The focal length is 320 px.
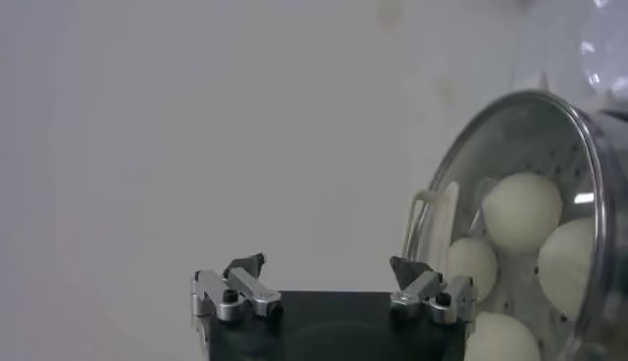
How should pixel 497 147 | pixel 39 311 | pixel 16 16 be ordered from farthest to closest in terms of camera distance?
pixel 16 16
pixel 39 311
pixel 497 147

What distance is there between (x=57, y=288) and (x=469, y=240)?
724mm

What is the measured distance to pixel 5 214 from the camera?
61.6 cm

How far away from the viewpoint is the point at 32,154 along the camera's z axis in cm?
63.5

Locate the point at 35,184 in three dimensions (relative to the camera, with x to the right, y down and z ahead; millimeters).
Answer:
(-551, 6, 629)

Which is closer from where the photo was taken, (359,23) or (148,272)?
(148,272)

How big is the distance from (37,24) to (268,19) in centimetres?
47.7

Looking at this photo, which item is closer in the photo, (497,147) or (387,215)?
(497,147)

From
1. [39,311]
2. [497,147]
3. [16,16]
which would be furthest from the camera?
[16,16]

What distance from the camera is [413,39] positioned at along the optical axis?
722 mm

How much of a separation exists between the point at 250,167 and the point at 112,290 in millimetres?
356

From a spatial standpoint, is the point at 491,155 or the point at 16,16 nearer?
the point at 491,155

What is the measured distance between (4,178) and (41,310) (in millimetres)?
266

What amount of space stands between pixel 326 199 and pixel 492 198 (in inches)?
14.94

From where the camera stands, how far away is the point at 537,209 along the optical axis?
29.2cm

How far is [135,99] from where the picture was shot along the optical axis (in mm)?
673

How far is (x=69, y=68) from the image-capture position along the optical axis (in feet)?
2.18

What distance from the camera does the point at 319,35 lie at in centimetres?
71.4

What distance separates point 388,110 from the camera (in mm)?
702

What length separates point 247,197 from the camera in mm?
667

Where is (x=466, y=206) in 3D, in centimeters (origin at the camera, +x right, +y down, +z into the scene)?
(19.0, 3.1, 40.4)

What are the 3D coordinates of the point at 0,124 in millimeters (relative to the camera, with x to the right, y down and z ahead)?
(-620, -113, 630)

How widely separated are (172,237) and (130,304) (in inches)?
5.64
